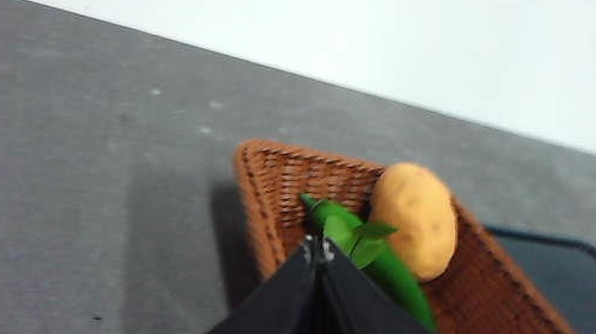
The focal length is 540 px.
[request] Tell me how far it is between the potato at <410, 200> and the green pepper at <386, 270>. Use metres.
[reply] Around 0.057 m.
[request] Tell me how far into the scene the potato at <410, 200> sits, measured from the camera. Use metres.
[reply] 0.387 m from the camera.
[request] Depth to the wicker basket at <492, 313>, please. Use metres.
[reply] It's roughly 0.365 m from the lens.
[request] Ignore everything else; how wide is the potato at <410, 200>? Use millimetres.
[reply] I'd say 78 mm.
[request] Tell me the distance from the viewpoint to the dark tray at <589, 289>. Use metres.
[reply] Around 0.530 m.
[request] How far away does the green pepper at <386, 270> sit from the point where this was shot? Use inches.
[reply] The camera is 14.1 in from the green pepper at <386, 270>.
